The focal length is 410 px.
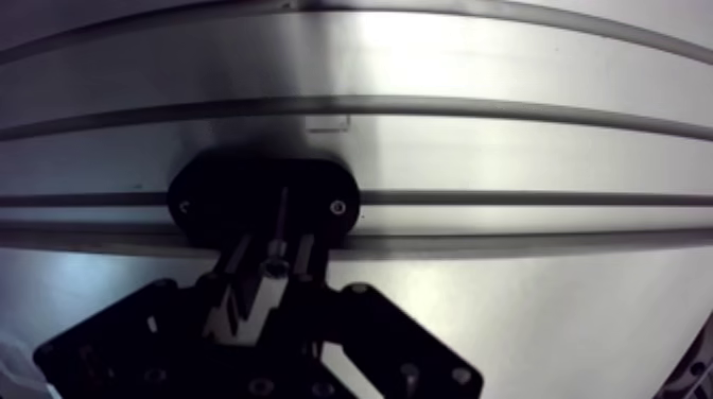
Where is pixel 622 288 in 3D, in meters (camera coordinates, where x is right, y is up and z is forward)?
(0.187, -0.054, 0.233)

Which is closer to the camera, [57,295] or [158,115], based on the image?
[158,115]

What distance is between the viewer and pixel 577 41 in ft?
0.550

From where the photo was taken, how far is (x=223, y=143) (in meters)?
0.198

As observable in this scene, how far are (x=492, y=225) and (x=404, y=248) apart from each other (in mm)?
53

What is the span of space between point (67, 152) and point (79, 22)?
0.079 meters

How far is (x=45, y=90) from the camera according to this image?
178mm

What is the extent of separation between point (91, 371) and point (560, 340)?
0.930 ft

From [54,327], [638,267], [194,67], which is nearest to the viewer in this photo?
[194,67]

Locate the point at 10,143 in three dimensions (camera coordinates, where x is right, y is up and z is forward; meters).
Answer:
(-0.224, 0.044, 0.193)

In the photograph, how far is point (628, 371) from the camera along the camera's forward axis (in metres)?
0.284

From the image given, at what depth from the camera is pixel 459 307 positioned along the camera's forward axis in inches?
9.37

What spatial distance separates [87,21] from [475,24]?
0.638 ft

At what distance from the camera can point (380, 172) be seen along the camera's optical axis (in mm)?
206

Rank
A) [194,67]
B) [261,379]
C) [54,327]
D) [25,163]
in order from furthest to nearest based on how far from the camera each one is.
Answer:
[54,327] → [25,163] → [194,67] → [261,379]

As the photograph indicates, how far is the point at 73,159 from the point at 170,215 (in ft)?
0.238

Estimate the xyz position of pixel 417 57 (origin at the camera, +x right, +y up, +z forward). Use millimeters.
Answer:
(30, 70, 176)

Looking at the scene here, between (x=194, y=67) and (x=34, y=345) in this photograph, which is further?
(x=34, y=345)

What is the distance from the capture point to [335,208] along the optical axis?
0.205 meters

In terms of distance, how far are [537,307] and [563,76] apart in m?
0.145

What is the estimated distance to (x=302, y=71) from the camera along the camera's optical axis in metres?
0.180

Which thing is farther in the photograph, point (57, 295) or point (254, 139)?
point (57, 295)

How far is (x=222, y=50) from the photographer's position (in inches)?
6.86
